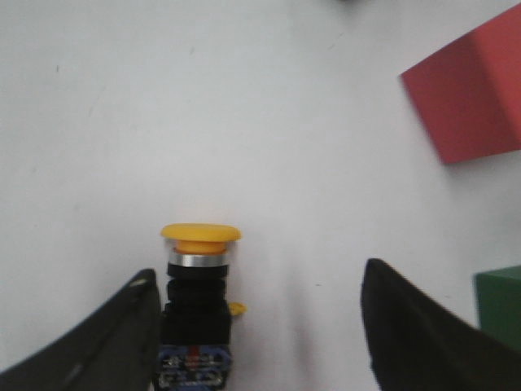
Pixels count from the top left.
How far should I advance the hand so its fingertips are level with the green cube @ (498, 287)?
I'd say 8.0 cm.
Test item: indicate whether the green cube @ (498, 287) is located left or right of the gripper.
That's right.
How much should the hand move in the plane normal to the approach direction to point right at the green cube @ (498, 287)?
Move 12.5 cm to the right and 5.3 cm down.
